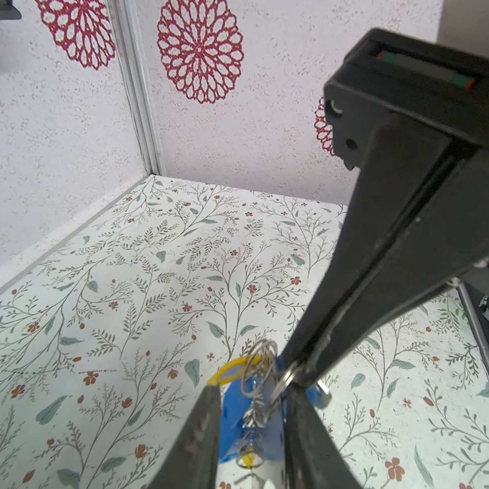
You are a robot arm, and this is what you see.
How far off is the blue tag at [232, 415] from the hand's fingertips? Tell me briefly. The blue tag at [232, 415] is located 16mm from the end effector's fingertips.
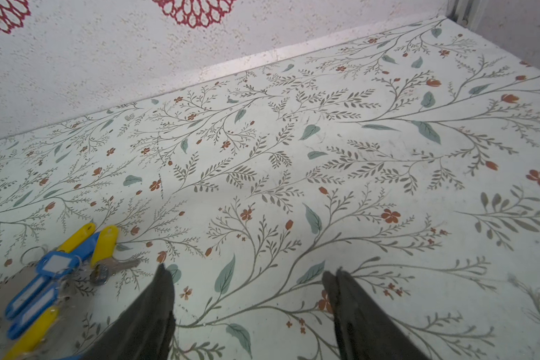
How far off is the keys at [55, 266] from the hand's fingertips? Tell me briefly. The keys at [55, 266] is located 240mm from the end effector's fingertips.
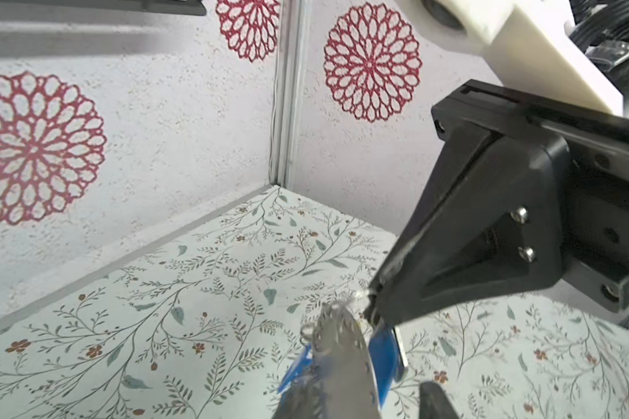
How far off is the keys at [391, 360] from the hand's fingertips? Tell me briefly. The keys at [391, 360] is located 68mm from the end effector's fingertips.
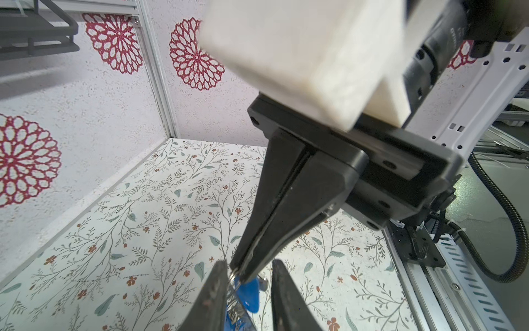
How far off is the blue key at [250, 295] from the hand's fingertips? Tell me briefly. The blue key at [250, 295] is located 29mm from the end effector's fingertips.
